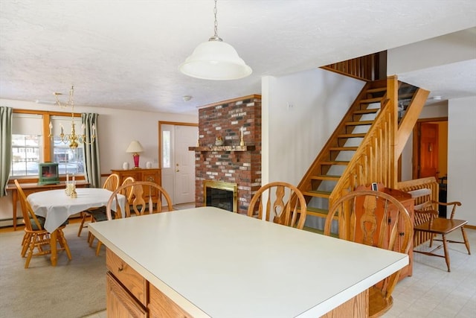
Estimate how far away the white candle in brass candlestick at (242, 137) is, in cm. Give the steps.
Endpoints: (241, 127), (242, 146)
Physical size ≈ 30.7 cm
Size in pixels = √((242 - 241)² + (146 - 127)²) = 19 px
Focal length ≈ 290 px
Distance from the camera = focal length · physical size / size in pixels = 290 · 30.7 / 19 = 468.6 cm
